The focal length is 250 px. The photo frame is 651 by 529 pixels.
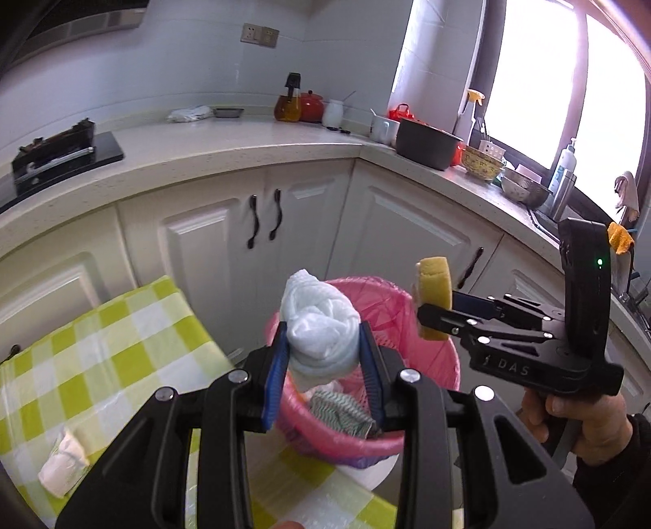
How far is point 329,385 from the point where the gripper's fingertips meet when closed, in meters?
0.241

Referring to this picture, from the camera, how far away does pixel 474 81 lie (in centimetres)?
78.1

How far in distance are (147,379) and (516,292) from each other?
74.9cm

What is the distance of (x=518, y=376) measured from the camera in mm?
103

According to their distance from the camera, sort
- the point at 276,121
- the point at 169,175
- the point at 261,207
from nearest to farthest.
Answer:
the point at 169,175 → the point at 261,207 → the point at 276,121

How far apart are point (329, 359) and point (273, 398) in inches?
1.64

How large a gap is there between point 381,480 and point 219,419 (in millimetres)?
426

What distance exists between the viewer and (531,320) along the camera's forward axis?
0.522 ft

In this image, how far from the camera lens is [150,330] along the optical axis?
292 millimetres

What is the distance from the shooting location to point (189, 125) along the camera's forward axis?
0.526m

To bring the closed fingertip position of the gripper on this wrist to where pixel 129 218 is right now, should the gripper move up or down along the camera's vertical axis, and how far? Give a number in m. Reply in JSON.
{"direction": "up", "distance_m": 0.111}

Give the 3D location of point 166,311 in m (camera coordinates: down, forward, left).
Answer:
(0.066, 0.327, 0.241)

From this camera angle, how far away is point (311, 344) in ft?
0.359

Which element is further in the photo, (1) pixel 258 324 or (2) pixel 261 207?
(1) pixel 258 324

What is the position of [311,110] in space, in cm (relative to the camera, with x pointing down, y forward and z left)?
(-59.0, 80.5, 4.9)

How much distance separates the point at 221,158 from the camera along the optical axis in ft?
1.138

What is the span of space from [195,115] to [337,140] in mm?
458

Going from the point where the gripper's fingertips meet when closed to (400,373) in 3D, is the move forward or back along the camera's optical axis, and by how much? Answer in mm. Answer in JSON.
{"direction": "back", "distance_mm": 55}

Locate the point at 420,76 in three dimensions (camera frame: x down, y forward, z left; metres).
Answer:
(-0.816, 0.778, -0.410)

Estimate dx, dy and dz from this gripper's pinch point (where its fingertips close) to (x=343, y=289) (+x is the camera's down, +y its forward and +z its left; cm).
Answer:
(-0.4, 22.9, -2.8)

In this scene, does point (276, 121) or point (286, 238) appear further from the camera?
point (276, 121)

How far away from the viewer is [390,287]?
360 millimetres

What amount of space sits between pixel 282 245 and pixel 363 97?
63.1 centimetres

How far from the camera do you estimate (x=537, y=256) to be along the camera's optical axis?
0.423 meters

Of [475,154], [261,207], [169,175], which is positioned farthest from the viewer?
[475,154]

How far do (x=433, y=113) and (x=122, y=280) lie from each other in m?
1.258

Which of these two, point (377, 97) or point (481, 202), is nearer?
point (481, 202)
